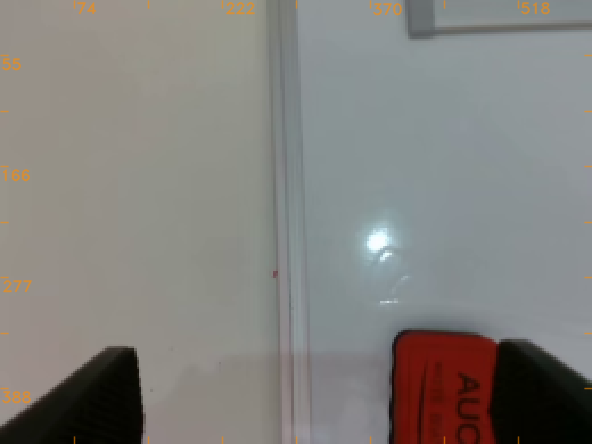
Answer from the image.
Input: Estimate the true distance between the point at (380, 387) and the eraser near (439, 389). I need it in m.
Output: 0.034 m
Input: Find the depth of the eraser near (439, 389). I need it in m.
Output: 0.300 m
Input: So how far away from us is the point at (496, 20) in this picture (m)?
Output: 0.334 m
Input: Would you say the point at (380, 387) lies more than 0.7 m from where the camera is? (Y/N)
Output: N
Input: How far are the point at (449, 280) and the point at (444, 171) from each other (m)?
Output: 0.064 m
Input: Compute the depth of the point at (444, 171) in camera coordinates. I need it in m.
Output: 0.331 m
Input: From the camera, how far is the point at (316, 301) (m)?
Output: 0.323 m
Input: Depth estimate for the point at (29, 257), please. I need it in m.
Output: 0.326 m
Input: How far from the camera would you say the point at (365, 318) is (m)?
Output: 0.324 m
